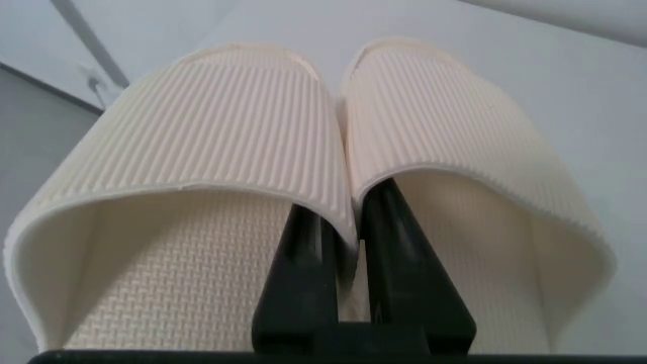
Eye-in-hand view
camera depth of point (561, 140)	0.266 metres
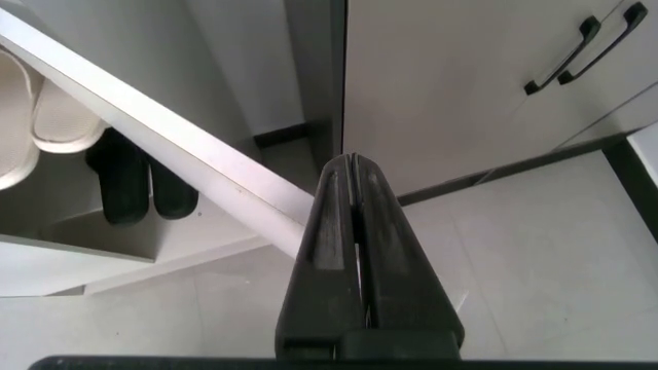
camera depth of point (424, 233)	0.993 metres
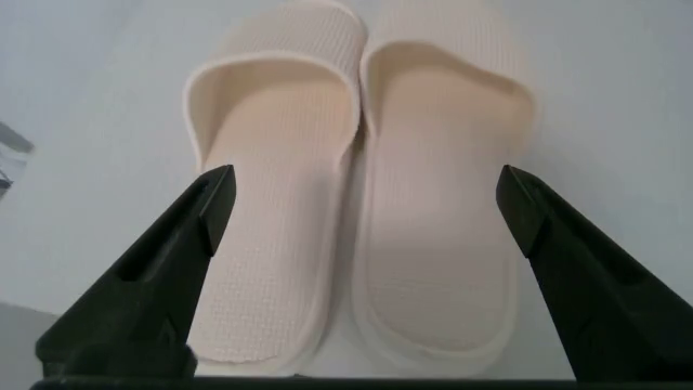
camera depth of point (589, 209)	0.197 metres
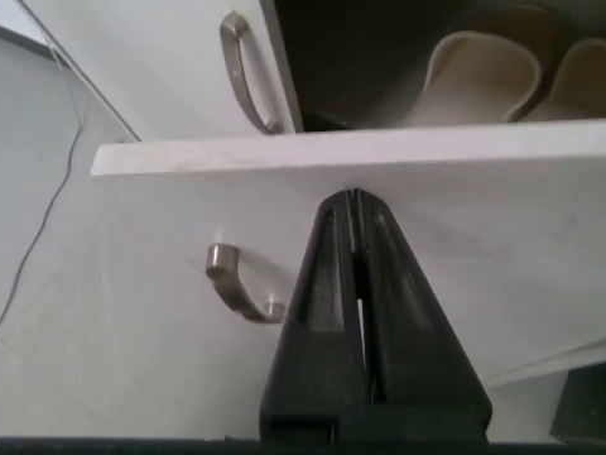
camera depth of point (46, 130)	1.252 metres
